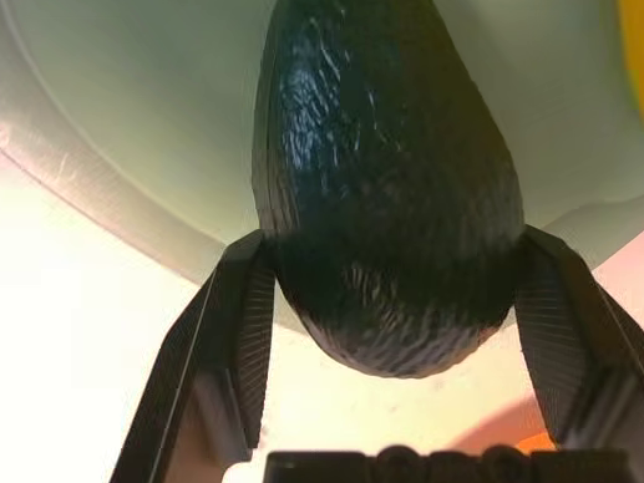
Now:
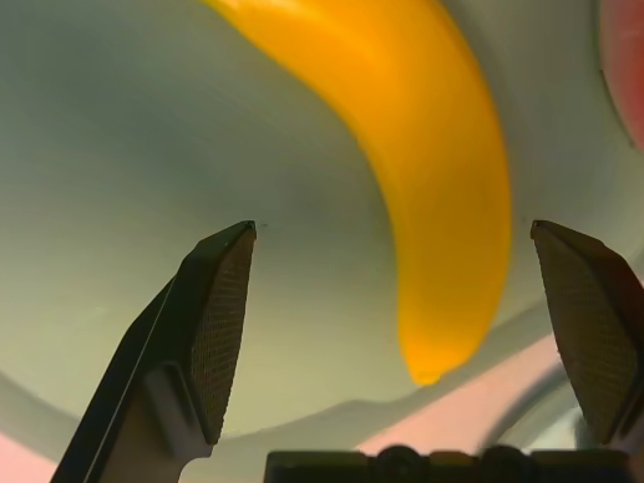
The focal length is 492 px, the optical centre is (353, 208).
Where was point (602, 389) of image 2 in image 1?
on the gripper
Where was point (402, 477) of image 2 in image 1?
on the gripper
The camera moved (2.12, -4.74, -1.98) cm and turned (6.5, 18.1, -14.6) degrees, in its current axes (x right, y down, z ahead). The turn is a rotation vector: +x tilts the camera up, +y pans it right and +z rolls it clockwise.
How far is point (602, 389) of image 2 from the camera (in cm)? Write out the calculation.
In image 1: it moves with the camera, so can't triangulate
Estimated depth ≈ 9.1 cm
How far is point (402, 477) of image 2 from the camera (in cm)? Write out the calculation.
In image 1: it moves with the camera, so can't triangulate
Estimated depth ≈ 6.0 cm
